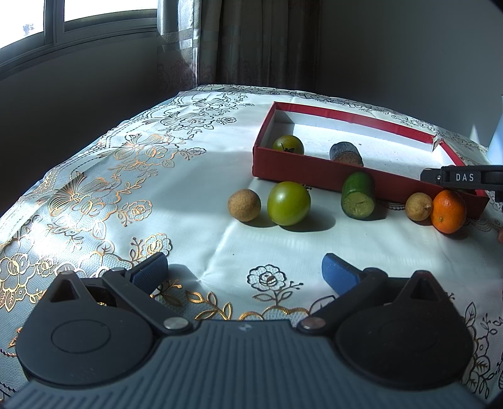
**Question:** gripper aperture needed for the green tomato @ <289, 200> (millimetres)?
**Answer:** 33

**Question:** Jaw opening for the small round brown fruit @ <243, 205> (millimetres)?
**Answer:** 25

